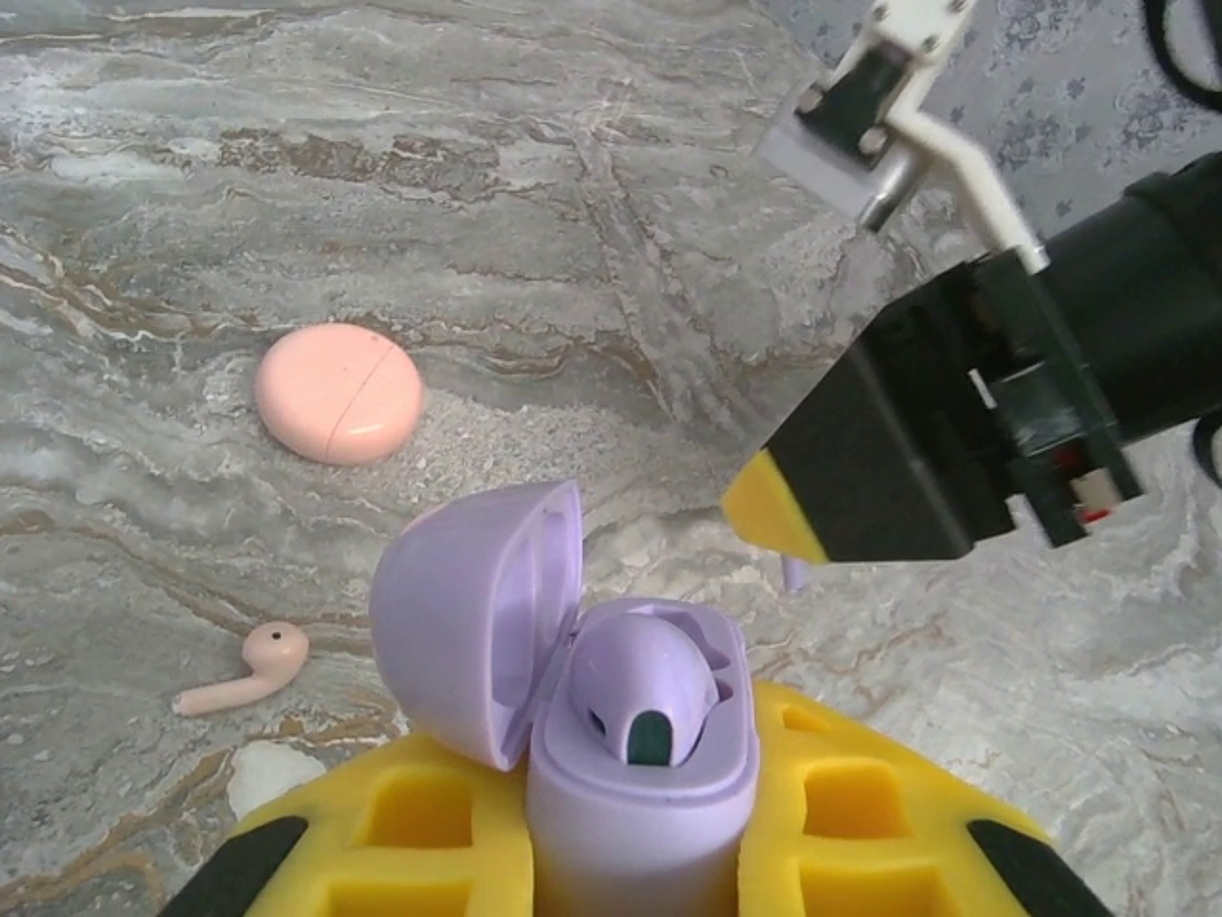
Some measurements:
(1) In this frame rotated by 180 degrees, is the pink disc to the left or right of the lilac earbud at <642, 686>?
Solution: right
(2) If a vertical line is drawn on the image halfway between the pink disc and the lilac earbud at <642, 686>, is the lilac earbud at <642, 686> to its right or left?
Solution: right
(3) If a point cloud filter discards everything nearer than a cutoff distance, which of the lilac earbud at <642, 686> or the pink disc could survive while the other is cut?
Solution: the pink disc
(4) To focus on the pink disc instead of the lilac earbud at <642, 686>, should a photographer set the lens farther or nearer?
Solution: farther
